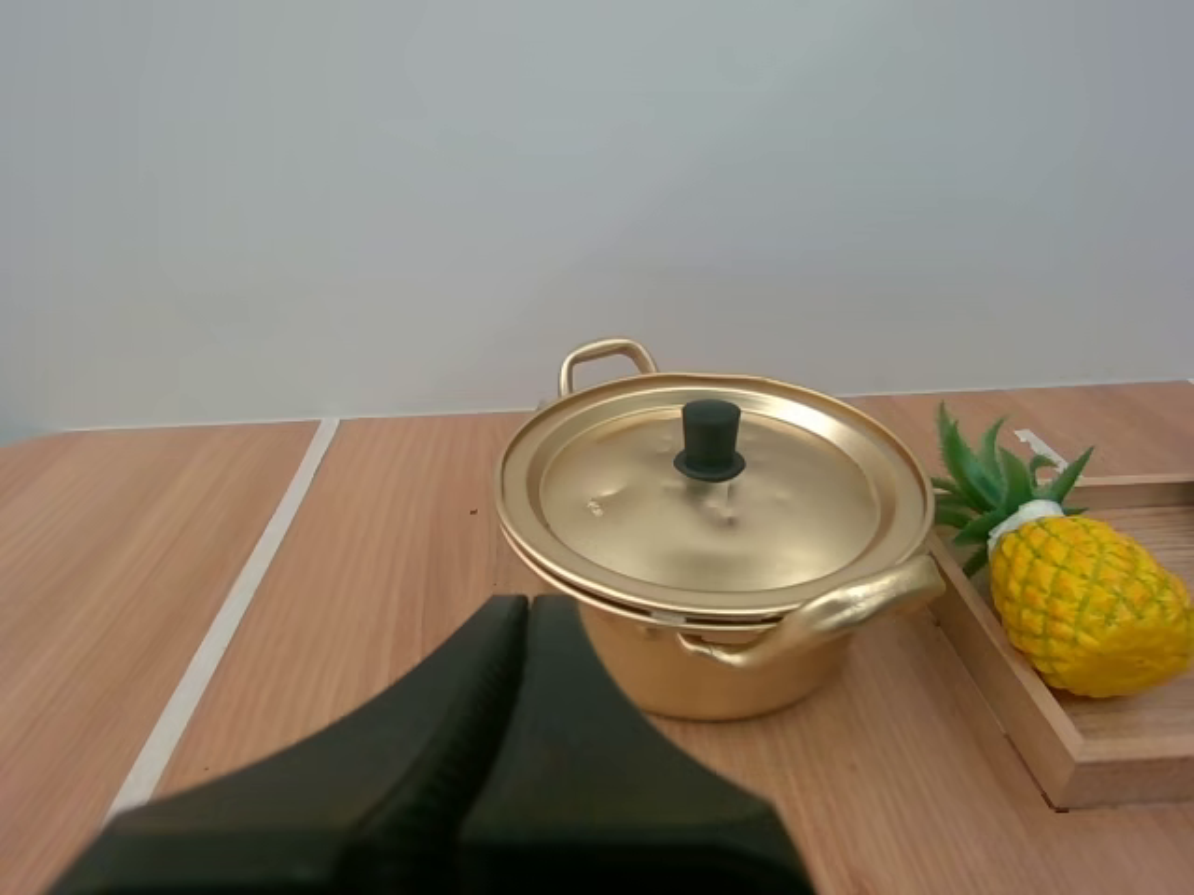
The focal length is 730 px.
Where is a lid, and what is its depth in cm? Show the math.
Pixel: (702, 495)
Opposite edges: (497, 481), (932, 512)
Size in the image = √((932 - 497)² + (512 - 481)²) = 436 px
Physical size ≈ 16.5 cm
Depth = focal length · physical size / size in the image = 730 · 16.5 / 436 = 27.6 cm
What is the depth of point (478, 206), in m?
0.427
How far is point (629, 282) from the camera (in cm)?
45.7
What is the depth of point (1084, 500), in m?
0.369
